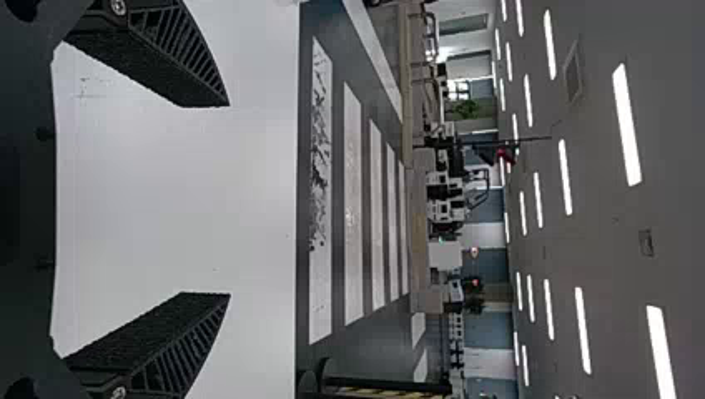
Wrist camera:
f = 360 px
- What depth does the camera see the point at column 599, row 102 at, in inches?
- 172.6 inches
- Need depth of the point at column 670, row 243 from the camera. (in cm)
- 302.8 centimetres
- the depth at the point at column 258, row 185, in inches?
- 20.9 inches
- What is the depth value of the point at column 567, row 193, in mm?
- 5760 millimetres
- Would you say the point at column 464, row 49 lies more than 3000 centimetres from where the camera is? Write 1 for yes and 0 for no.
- 0
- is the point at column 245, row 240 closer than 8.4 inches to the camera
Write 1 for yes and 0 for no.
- 0
